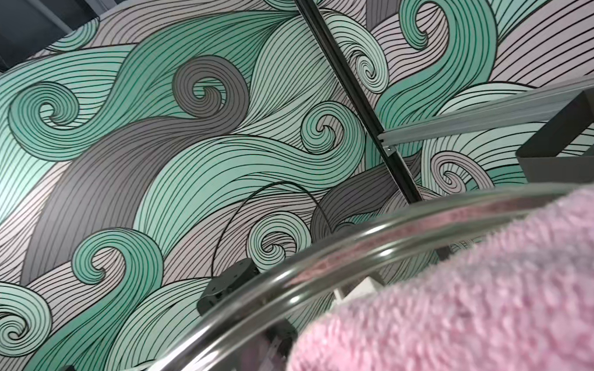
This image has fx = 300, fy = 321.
Is the camera closer to the point at (493,100) than to the point at (138,163)? -> Yes.
camera to the point at (413,154) longer than camera to the point at (564,61)? -> Yes.
Camera distance of the point at (299,64)? Roughly is fine. -> 77cm.
What is the depth value of the point at (28,300)? Roughly is fine. -> 63cm.
